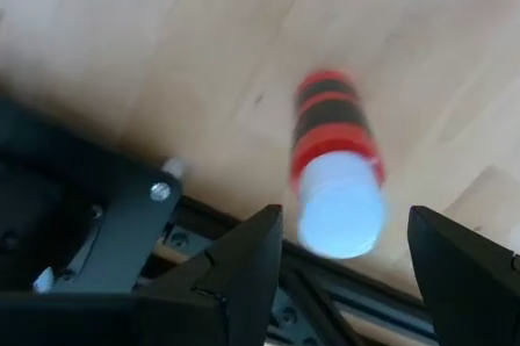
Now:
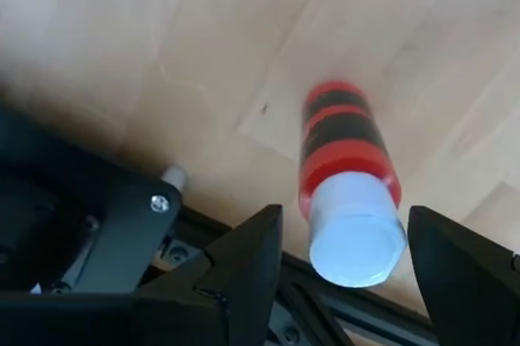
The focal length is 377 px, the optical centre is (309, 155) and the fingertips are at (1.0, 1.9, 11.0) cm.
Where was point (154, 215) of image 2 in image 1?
[155, 204]
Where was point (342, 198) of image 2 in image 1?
[328, 176]
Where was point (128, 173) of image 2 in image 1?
[129, 164]
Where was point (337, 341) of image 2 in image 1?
[335, 325]
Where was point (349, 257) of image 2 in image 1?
[336, 230]
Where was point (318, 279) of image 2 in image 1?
[314, 262]
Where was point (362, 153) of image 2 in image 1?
[349, 136]
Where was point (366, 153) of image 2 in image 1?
[352, 136]
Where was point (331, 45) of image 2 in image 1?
[320, 37]
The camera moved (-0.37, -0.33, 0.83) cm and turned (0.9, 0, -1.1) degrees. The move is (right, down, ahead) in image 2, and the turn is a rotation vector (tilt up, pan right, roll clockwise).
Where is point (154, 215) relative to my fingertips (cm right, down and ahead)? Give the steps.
In image 1: (155, 204)
Lens distortion: small
Without the rotation = (155, 204) rotated by (-0.9, 0, 1.1) degrees = (154, 207)
Disparity in y = 207 - 215 = -8 px, too small to triangulate
Depth by eye ≈ 18.7 cm
Right of the camera = (x - centre x) × depth / focal length = (154 - 309) × 18.7 / 377 = -7.7 cm
Down from the camera = (y - centre y) × depth / focal length = (215 - 155) × 18.7 / 377 = 3.0 cm
From the fingertips = (right, down, depth) - fingertips = (-7.7, 3.0, 18.7) - (1.0, 1.9, 11.0) = (-8.7, 1.1, 7.7) cm
Between the fingers? no
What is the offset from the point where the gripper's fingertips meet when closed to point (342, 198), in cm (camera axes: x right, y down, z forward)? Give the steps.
In image 1: (328, 176)
Lens distortion: small, but the point shifts too little to triangulate reliably
Depth by eye ≈ 10.1 cm
Right of the camera = (x - centre x) × depth / focal length = (342 - 309) × 10.1 / 377 = 0.9 cm
Down from the camera = (y - centre y) × depth / focal length = (198 - 155) × 10.1 / 377 = 1.2 cm
From the fingertips = (right, down, depth) - fingertips = (0.9, 1.2, 10.1) - (1.0, 1.9, 11.0) = (-0.1, -0.7, -0.9) cm
Between the fingers? yes
